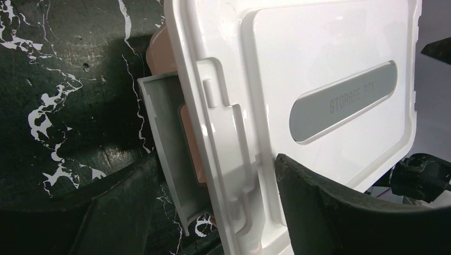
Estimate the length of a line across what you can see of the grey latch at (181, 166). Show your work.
Actual size ≈ 9.2 cm
Opposite edges: (157, 75), (196, 218)
Size in pixels = sqrt((196 - 157)^2 + (218 - 75)^2) = 148 px
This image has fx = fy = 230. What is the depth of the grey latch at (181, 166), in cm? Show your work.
Distance from the camera = focal length * actual size / size in pixels = 230 * 9.2 / 148 = 14.3 cm
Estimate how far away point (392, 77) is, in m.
0.23
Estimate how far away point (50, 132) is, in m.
0.21
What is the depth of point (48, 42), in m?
0.20
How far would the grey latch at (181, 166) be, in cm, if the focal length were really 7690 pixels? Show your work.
Distance from the camera = focal length * actual size / size in pixels = 7690 * 9.2 / 148 = 478.0 cm
